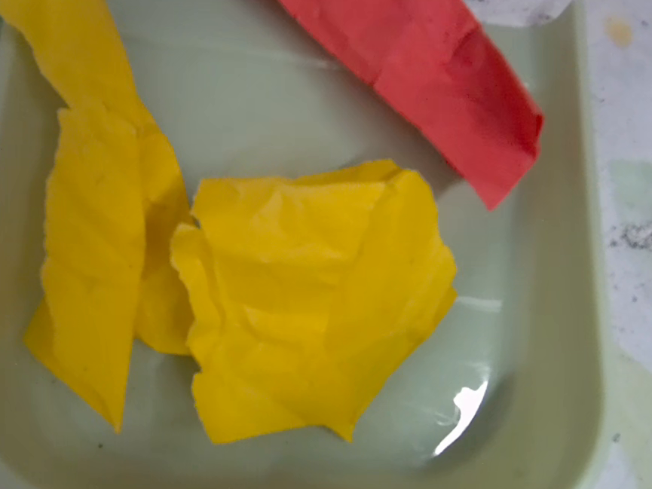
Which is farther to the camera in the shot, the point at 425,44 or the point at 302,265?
the point at 425,44

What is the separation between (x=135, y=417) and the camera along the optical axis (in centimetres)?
10.0

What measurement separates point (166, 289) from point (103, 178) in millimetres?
23

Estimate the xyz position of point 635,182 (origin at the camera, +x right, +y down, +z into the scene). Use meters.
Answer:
(0.078, -0.014, 0.136)

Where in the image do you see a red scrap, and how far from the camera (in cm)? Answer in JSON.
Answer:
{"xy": [403, 54], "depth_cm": 11.7}

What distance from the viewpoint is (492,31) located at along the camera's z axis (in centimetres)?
13.8

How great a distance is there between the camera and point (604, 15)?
14.5cm

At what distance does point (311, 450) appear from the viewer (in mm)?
107

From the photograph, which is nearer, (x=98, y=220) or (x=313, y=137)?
(x=98, y=220)

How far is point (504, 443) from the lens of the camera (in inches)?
4.35

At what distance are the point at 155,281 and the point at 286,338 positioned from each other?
0.094ft

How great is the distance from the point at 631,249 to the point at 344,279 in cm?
8.3

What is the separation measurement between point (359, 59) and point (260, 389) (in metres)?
0.070

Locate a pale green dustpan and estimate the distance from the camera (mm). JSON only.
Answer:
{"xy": [520, 404], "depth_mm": 113}

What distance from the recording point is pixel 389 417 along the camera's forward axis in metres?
0.112

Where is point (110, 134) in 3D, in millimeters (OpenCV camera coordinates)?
(-42, -19, 98)

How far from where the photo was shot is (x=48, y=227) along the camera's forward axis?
0.283 feet

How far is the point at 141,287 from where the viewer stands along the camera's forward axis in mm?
99
